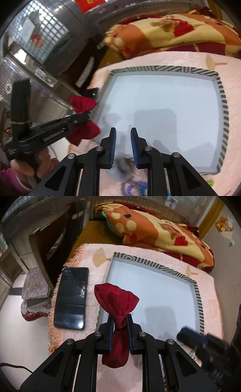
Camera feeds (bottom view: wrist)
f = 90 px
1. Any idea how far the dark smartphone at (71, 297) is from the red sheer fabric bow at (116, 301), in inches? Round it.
5 in
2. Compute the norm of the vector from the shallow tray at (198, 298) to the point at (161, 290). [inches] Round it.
7 in
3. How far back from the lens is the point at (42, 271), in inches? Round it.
9 in
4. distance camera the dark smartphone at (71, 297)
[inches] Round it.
8 in
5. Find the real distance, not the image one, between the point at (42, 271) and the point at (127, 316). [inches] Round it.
13 in
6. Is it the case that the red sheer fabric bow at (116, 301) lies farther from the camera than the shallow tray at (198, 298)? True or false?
False
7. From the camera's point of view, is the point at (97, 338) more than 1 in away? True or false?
True
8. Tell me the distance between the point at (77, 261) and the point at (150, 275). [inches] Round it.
9 in
